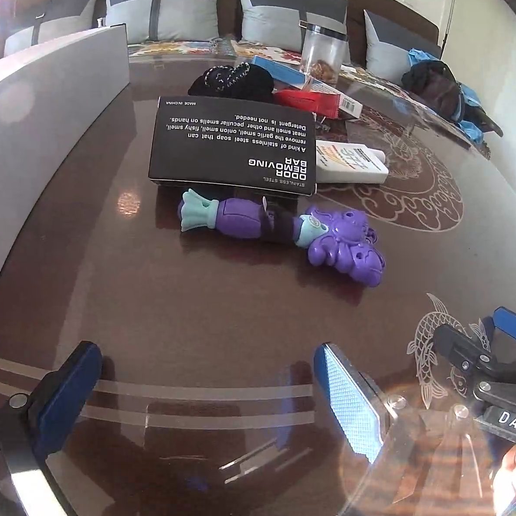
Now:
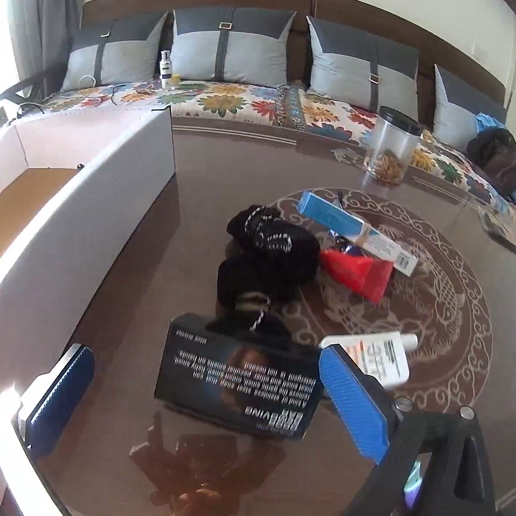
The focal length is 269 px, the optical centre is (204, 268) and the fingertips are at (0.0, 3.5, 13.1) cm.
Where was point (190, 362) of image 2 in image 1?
[183, 125]
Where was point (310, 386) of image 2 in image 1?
[302, 131]
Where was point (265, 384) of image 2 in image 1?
[260, 132]
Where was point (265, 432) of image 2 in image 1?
[276, 186]
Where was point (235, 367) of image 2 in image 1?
[227, 120]
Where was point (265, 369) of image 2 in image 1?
[256, 119]
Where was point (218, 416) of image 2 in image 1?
[222, 180]
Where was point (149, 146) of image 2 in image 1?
[111, 47]
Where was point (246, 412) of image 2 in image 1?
[250, 164]
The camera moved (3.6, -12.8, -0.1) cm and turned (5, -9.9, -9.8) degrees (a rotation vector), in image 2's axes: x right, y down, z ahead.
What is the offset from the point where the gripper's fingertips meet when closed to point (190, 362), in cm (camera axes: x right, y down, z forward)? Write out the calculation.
Match in image 1: (183, 125)
Lens distortion: too large to triangulate
Depth by eye ≈ 15.2 cm
Right of the camera ≈ -0.9 cm
Down from the camera ≈ 5.5 cm
From the fingertips = (right, down, depth) − fingertips = (-0.9, 5.5, 15.2) − (0.0, 3.5, 13.1) = (-0.9, 2.0, 2.1) cm
Between the fingers? no
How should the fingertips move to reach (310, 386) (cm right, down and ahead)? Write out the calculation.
Match in image 1: (302, 131)
Lens distortion: too large to triangulate
Depth by eye ≈ 13.7 cm
Right of the camera ≈ 6.2 cm
Down from the camera ≈ 6.8 cm
From the fingertips = (right, down, depth) − fingertips = (6.2, 6.8, 13.7) − (0.0, 3.5, 13.1) = (6.2, 3.3, 0.6) cm
Between the fingers? no
